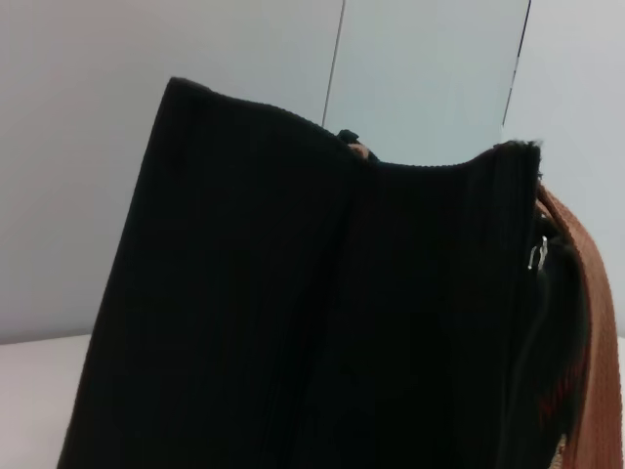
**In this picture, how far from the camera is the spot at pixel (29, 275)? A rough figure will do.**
approximately 47 centimetres

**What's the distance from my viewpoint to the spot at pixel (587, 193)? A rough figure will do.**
approximately 85 centimetres

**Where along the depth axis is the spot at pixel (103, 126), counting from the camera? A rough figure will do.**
approximately 48 centimetres

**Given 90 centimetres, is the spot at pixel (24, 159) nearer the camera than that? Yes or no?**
yes

